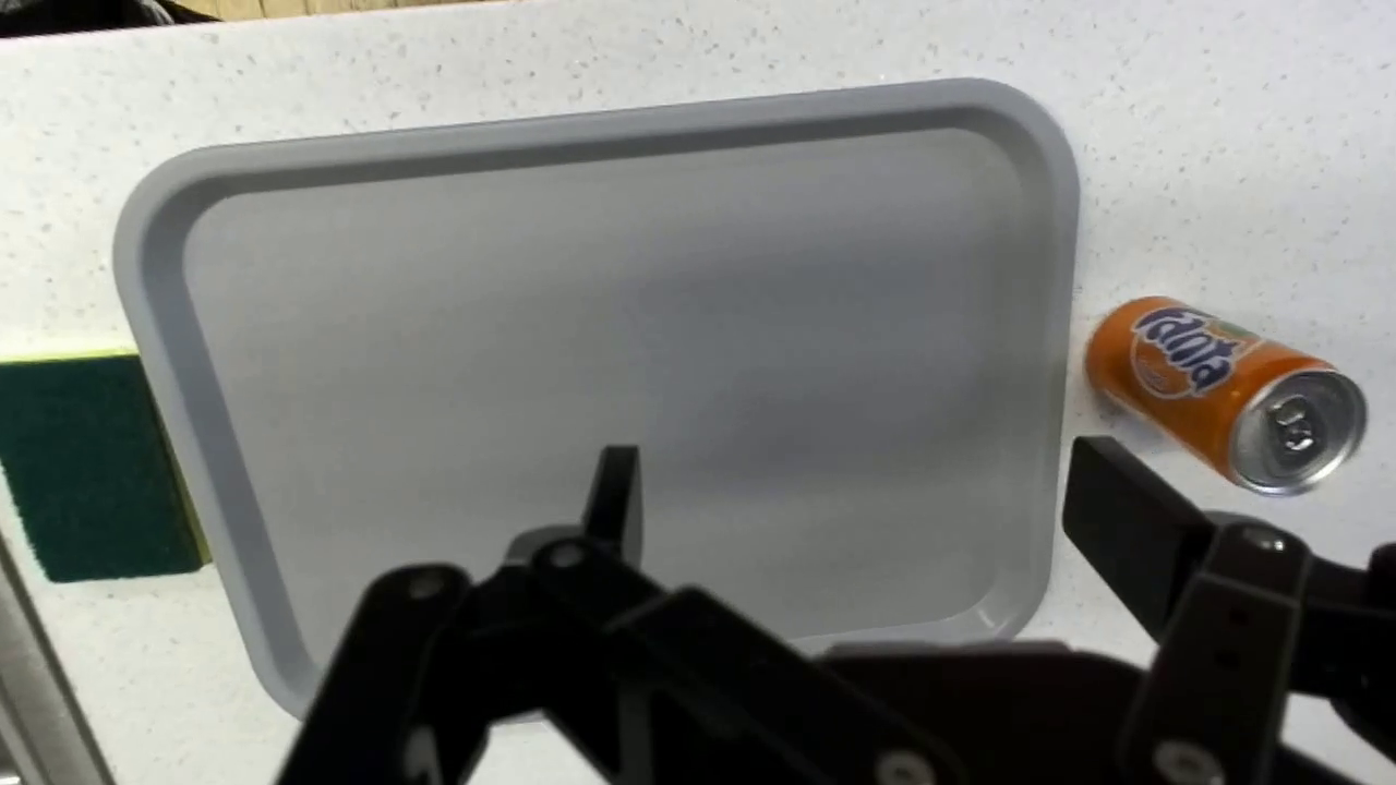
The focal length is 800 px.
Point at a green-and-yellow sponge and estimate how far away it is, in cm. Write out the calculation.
Pixel: (94, 469)
Edge pixels: (51, 361), (128, 578)
Apparent size = sqrt((128 - 51)**2 + (578 - 361)**2) = 230 px
Physical size ~ 10.8 cm
Distance = focal length * physical size / apparent size = 800 * 10.8 / 230 = 37.6 cm
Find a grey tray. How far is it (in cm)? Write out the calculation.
Pixel: (611, 326)
Edge pixels: (170, 439), (1068, 357)
Apparent size = sqrt((1068 - 170)**2 + (439 - 357)**2) = 902 px
Physical size ~ 41.4 cm
Distance = focal length * physical size / apparent size = 800 * 41.4 / 902 = 36.7 cm
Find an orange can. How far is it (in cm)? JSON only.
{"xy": [1188, 375], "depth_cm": 32.7}
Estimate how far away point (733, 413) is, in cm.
39.1
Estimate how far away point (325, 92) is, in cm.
32.9
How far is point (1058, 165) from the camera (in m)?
0.347
